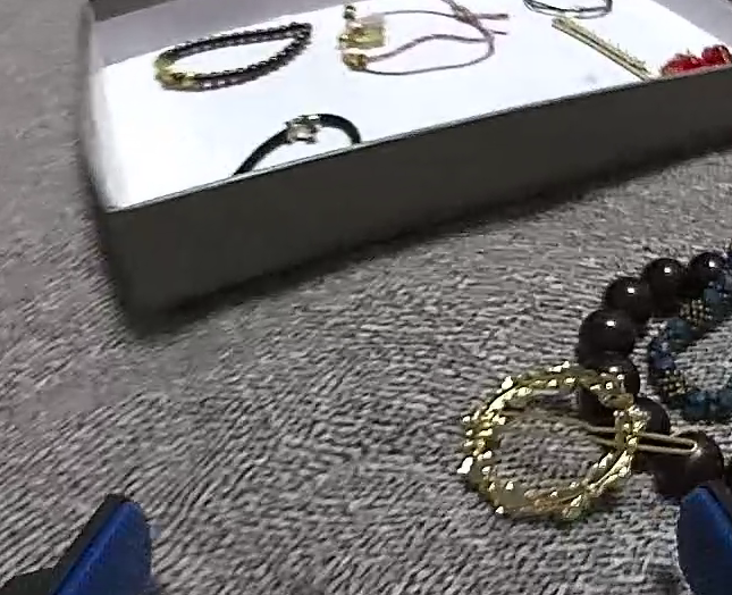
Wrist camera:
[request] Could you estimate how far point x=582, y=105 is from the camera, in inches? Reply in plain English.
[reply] The camera is separated from point x=582, y=105 by 7.7 in.
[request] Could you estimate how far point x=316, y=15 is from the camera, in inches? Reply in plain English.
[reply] The camera is separated from point x=316, y=15 by 13.0 in.
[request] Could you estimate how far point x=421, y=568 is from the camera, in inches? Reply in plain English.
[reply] The camera is separated from point x=421, y=568 by 5.0 in.
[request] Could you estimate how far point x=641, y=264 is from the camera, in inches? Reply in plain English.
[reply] The camera is separated from point x=641, y=264 by 7.5 in.
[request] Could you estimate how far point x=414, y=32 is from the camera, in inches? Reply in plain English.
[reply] The camera is separated from point x=414, y=32 by 12.2 in.
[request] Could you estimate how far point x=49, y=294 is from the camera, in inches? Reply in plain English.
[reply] The camera is separated from point x=49, y=294 by 7.6 in.
